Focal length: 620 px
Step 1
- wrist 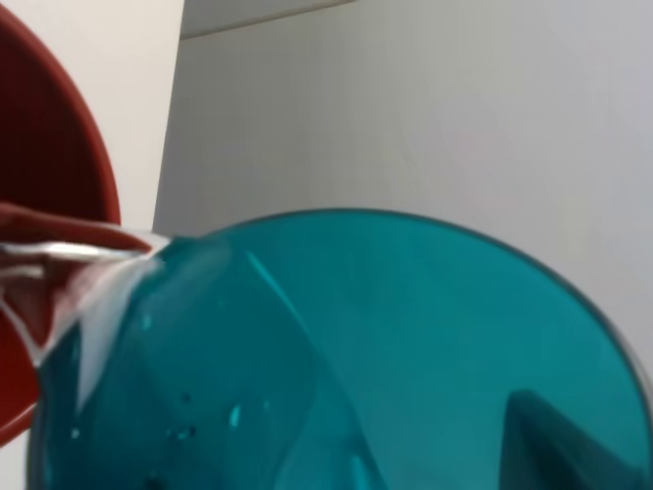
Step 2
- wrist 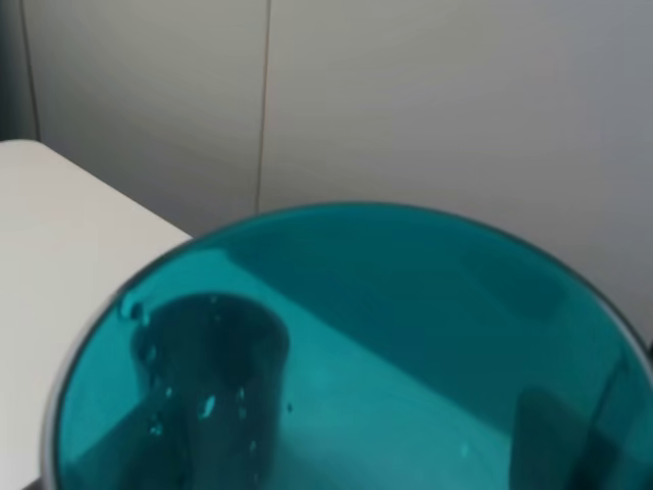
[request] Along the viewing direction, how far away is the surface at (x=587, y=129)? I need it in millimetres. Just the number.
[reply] 447
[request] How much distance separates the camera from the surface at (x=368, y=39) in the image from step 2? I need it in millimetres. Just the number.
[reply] 509
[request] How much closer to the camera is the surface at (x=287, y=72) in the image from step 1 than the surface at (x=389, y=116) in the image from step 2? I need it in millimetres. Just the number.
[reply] 120
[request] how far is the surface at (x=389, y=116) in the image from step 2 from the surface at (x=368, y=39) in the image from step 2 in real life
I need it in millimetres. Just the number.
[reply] 64
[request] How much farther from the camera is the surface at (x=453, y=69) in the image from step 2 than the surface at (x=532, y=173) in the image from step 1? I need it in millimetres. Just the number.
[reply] 139
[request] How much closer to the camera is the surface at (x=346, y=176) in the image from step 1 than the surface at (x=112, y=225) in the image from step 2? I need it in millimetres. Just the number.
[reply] 156
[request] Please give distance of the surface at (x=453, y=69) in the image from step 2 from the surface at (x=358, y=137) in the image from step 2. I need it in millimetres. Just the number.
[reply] 105
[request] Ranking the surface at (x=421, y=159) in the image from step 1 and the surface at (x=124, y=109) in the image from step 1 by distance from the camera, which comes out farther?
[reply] surface at (x=421, y=159) in the image from step 1
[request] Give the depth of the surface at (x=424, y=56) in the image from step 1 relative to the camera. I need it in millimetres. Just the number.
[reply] 371
